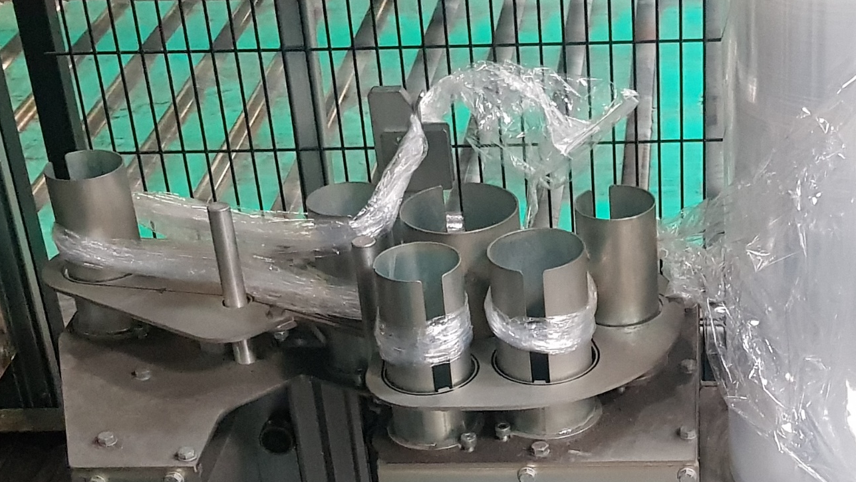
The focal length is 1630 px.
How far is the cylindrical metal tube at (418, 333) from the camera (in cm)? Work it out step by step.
Endpoints: (411, 242), (438, 447)
True span ~ 17.3 cm
Apparent span = sqrt((438 - 411)**2 + (447 - 242)**2) = 207 px
Distance = focal length * true span / apparent span = 1630 * 17.3 / 207 = 136.2 cm
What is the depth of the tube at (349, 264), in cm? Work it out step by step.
Endpoints: (336, 183), (360, 373)
True span ~ 17.5 cm
Apparent span = sqrt((360 - 336)**2 + (373 - 183)**2) = 192 px
Distance = focal length * true span / apparent span = 1630 * 17.5 / 192 = 148.6 cm
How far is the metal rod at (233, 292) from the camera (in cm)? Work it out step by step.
Endpoints: (218, 202), (246, 363)
True span ~ 15.0 cm
Apparent span = sqrt((246 - 218)**2 + (363 - 202)**2) = 163 px
Distance = focal length * true span / apparent span = 1630 * 15.0 / 163 = 150.0 cm
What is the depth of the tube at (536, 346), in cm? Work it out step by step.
Endpoints: (541, 228), (544, 438)
True span ~ 17.7 cm
Apparent span = sqrt((544 - 541)**2 + (438 - 228)**2) = 210 px
Distance = focal length * true span / apparent span = 1630 * 17.7 / 210 = 137.4 cm
